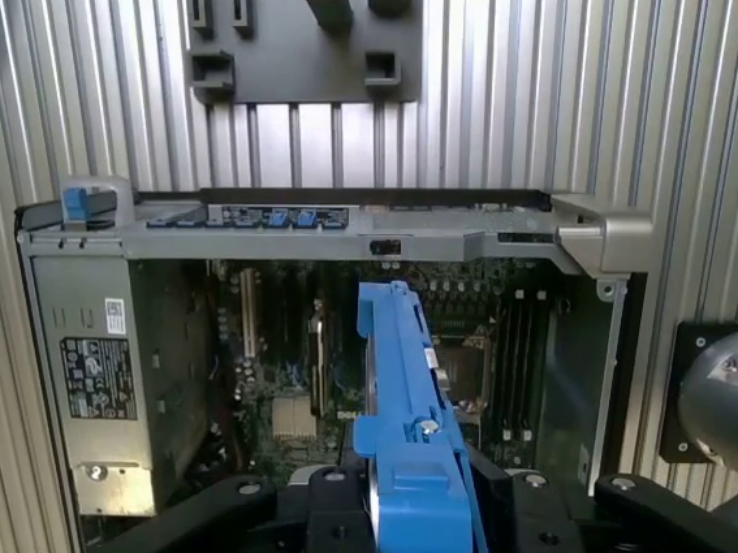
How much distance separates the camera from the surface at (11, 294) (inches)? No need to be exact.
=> The depth is 20 inches.
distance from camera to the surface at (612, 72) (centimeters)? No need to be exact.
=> Roughly 47 centimeters from the viewpoint.
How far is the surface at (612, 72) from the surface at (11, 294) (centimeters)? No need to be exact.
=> Approximately 62 centimeters.
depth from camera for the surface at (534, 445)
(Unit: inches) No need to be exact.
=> The depth is 21 inches.
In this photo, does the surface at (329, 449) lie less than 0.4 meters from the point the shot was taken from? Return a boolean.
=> False
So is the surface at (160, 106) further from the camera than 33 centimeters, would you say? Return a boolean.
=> True
